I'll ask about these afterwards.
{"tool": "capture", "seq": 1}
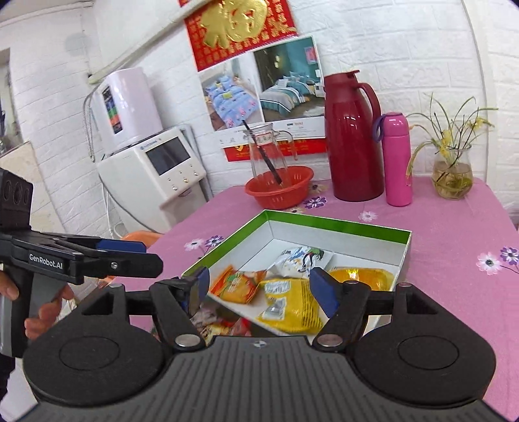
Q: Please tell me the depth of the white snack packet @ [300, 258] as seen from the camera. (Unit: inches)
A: 14.3 inches
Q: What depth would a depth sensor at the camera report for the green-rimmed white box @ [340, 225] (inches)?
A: 14.6 inches
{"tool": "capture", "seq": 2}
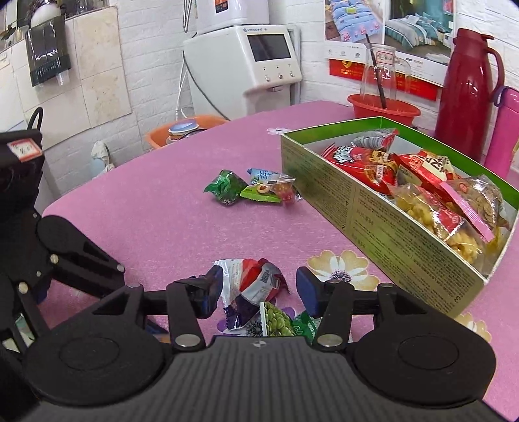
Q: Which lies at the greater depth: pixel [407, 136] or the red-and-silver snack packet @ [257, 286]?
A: pixel [407, 136]
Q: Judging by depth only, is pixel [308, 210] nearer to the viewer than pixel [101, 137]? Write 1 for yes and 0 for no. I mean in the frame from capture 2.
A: 1
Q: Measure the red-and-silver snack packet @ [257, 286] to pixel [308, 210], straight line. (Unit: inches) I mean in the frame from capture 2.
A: 5.8 inches
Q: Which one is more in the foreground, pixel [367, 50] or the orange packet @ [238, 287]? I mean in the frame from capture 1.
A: the orange packet @ [238, 287]
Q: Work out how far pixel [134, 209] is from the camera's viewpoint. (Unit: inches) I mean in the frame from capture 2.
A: 12.4 inches
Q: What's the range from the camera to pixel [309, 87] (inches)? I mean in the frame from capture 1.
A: 22.4 inches
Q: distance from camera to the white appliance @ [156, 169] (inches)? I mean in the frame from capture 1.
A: 29.3 inches
